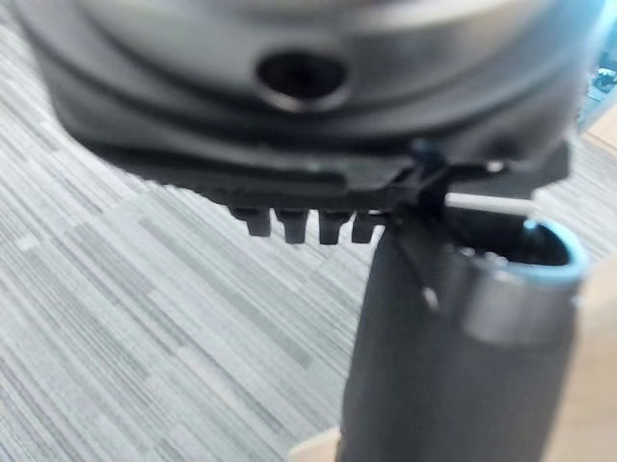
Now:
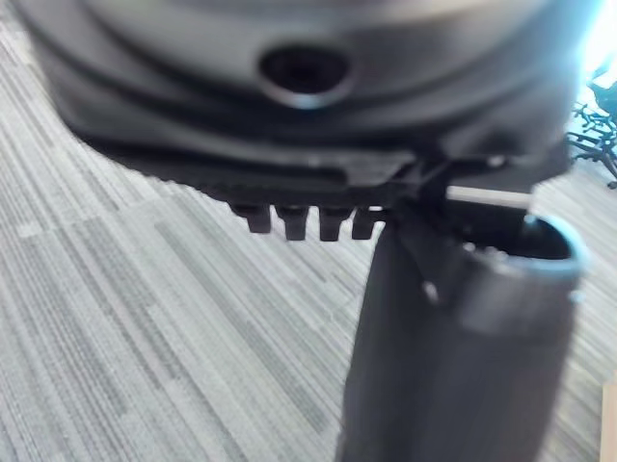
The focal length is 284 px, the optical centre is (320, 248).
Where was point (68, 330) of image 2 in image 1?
[86, 321]
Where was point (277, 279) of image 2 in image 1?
[256, 254]
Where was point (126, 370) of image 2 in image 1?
[142, 345]
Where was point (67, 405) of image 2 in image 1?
[99, 378]
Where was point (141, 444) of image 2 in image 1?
[166, 397]
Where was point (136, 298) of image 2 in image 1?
[137, 288]
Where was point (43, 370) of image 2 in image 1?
[73, 355]
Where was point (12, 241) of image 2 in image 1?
[14, 254]
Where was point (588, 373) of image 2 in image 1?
hidden
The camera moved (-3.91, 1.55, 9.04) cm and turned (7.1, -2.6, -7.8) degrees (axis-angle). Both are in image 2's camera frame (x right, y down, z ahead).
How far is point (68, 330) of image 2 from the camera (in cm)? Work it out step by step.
Match in image 1: (86, 321)
Lens distortion: small
Without the rotation = (86, 321) rotated by (-7.1, 2.6, 7.8) degrees = (90, 324)
Parallax in x = 90 − 68 = 22 px
Pixels from centre = 90 − 320 = -230 px
Depth = (focal length × move right − pixels from centre × move ahead) / parallax = (284 × (-3.91) − (-230) × 9.04) / 22 = (-1110.44 − (-2079.2)) / 22 = 968.76 / 22 = 44.0 cm
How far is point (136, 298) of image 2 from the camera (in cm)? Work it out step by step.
Match in image 1: (137, 288)
Lens distortion: small
Without the rotation = (137, 288) rotated by (-7.1, 2.6, 7.8) degrees = (145, 298)
Parallax in x = 145 − 136 = 9 px, too small to triangulate
Depth by eye ≈ 50.2 cm
